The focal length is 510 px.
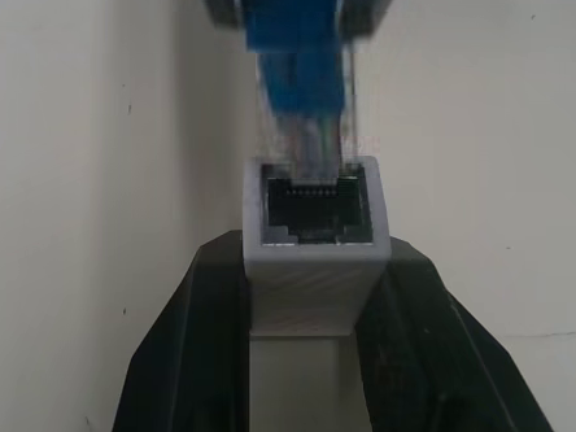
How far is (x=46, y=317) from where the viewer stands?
0.101m

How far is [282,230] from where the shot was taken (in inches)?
2.95

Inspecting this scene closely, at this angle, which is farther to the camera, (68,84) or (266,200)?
(68,84)

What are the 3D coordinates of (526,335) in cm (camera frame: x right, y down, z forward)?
(4.4, 2.2, 9.7)

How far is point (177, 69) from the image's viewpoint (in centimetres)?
12.0

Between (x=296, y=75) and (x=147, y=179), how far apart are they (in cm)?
5.7

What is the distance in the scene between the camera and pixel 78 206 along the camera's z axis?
10.9cm

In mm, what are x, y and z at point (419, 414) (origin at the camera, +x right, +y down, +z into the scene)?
(16, 24, 64)

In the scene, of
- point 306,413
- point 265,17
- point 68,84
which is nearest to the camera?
point 265,17

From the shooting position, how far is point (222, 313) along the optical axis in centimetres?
6.8

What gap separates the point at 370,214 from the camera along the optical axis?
0.075 meters

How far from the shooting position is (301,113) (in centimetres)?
6.7

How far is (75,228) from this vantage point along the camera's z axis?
0.107 m

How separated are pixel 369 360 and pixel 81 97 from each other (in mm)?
89

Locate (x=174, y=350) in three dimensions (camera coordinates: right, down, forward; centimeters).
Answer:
(-1.4, 1.7, 6.4)

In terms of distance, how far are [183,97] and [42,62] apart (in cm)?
3.9

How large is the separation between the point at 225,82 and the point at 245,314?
2.52 inches

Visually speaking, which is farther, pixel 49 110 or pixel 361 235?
pixel 49 110

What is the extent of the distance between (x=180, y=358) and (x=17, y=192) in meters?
0.072

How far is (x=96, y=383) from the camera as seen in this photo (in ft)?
0.315

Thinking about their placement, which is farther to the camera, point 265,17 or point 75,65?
point 75,65

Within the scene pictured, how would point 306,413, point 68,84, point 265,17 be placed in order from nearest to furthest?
point 265,17
point 306,413
point 68,84

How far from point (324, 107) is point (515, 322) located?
6.0 cm
